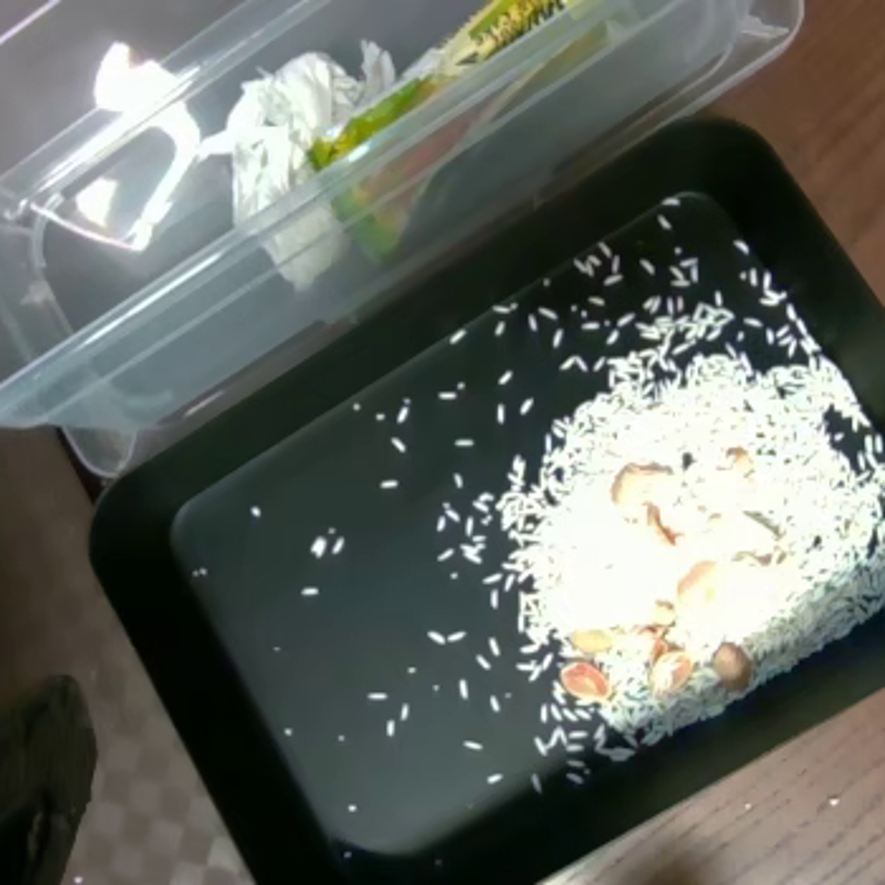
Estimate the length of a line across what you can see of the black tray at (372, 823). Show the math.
True size ≈ 20.2 cm
Edges: (397, 299), (697, 791)
Size in the image = √((697 − 397)² + (791 − 299)²) = 576 px
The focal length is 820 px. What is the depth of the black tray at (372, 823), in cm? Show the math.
Distance from the camera = focal length × true size / size in the image = 820 × 20.2 / 576 = 28.8 cm
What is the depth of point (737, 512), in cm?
29.3
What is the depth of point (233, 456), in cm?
31.7
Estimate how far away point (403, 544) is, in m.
0.309
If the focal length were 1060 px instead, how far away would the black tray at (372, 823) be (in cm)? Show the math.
Distance from the camera = focal length × true size / size in the image = 1060 × 20.2 / 576 = 37.2 cm
